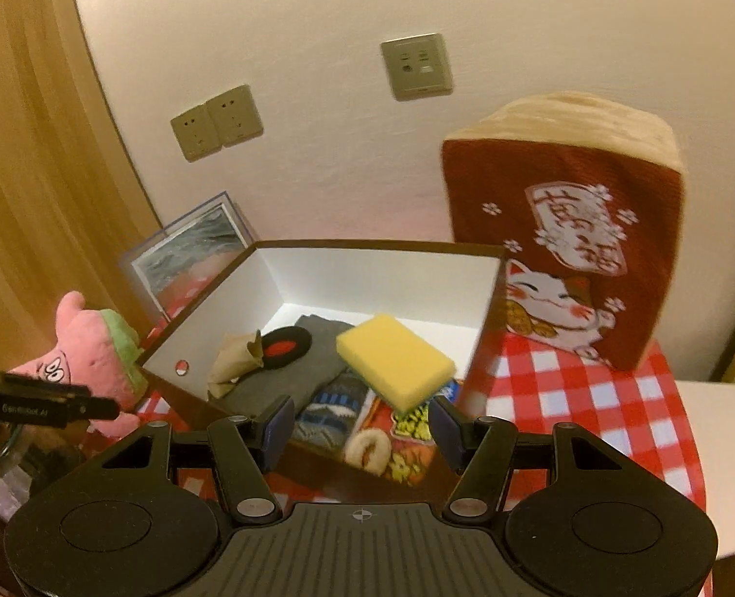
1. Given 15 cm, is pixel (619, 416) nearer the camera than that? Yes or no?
no
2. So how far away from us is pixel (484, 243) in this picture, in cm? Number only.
35.9
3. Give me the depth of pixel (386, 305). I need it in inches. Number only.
18.4
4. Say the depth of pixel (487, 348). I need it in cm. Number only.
28.8
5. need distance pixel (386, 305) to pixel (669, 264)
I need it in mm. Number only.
334
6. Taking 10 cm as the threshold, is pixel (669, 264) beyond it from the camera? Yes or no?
yes
